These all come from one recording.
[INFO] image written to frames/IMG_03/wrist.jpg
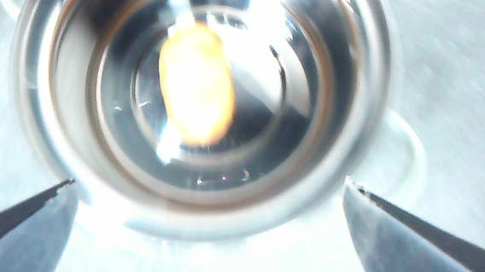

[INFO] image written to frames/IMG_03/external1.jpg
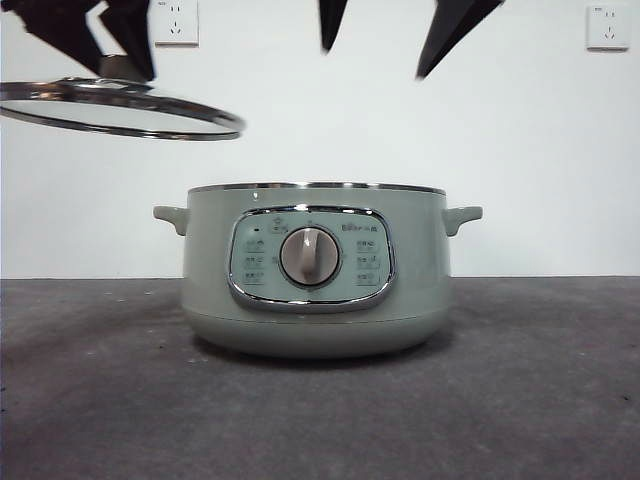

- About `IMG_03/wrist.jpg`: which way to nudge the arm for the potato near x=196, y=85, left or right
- left
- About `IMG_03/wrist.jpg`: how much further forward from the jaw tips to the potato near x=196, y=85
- 13.3 cm
